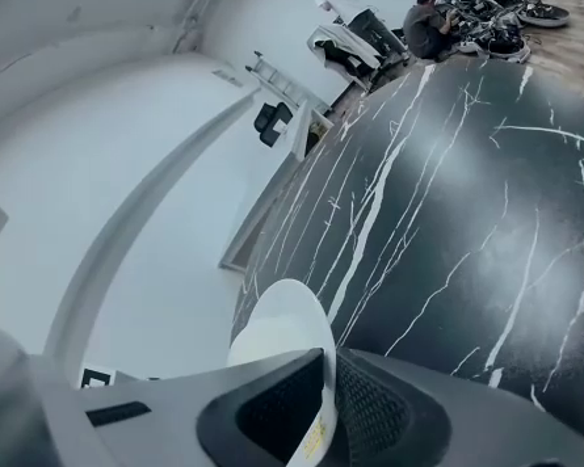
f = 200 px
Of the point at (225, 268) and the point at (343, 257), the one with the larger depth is the point at (225, 268).
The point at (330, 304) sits 21.6 cm from the camera.
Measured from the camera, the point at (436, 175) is 15.5 cm away.
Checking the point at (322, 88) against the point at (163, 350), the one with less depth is the point at (163, 350).
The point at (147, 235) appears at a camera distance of 122.9 cm.
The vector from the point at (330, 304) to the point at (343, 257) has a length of 5.9 cm.
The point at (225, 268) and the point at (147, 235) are 57.2 cm apart.
